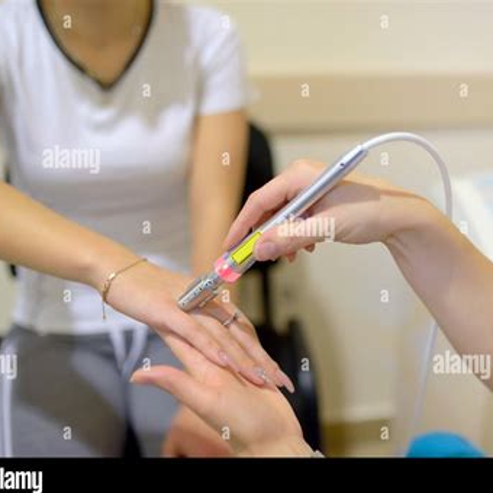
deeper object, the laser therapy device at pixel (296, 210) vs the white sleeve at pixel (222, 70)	white sleeve
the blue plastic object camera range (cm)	90.8
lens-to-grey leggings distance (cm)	92.3
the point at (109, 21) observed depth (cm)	92.3
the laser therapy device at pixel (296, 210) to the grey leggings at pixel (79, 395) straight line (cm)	38.0
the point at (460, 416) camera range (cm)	100.2
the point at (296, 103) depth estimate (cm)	118.2
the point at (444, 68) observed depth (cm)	110.6
